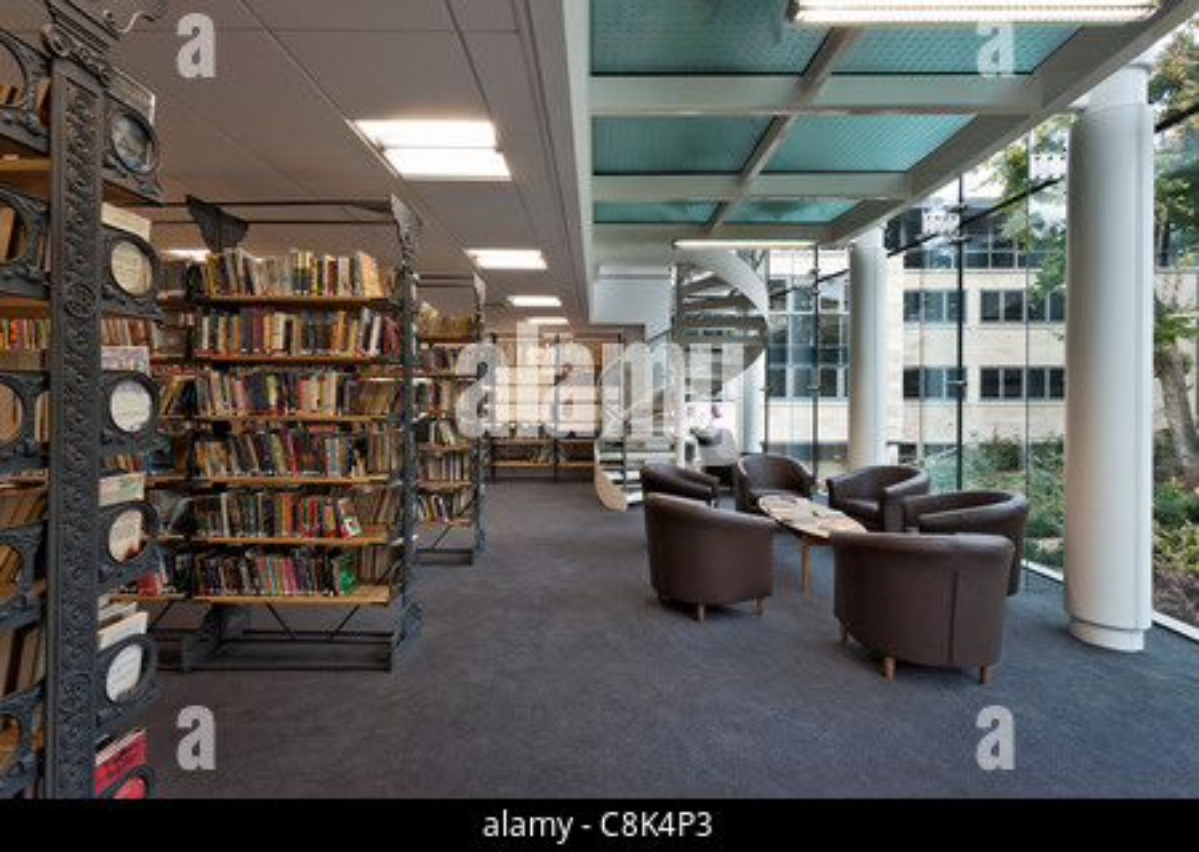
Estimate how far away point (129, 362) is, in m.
1.38
